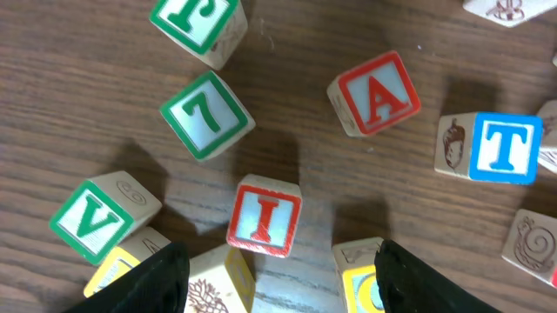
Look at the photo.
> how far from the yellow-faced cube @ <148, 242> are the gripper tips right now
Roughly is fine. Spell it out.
eighty-four millimetres
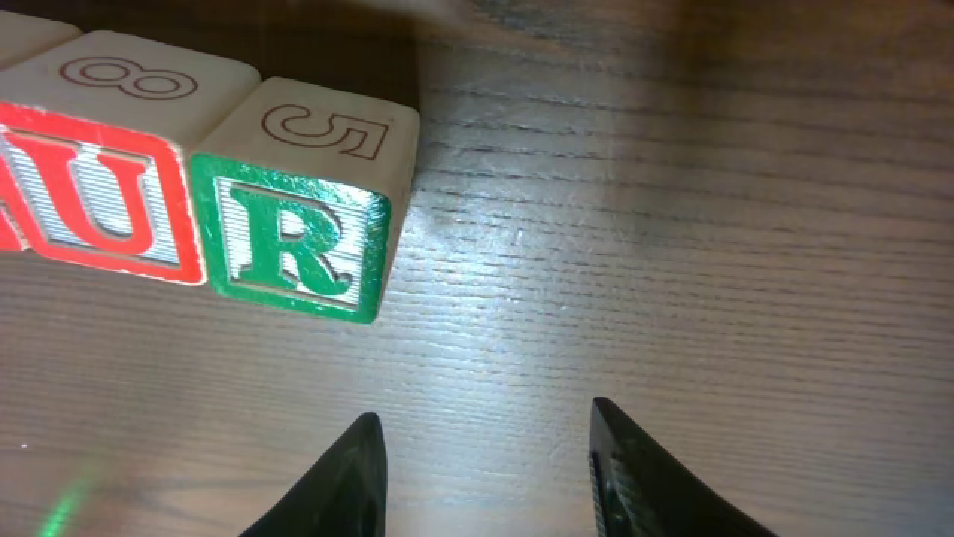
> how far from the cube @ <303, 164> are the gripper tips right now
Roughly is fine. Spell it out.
sixty millimetres
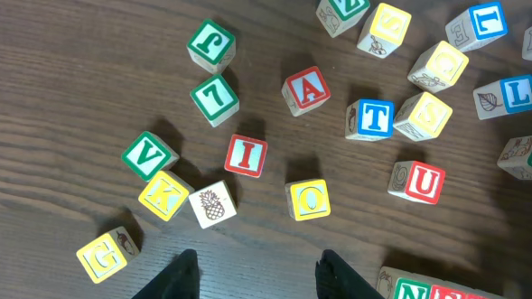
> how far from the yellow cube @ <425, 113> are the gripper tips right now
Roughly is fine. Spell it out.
two hundred twenty-three millimetres
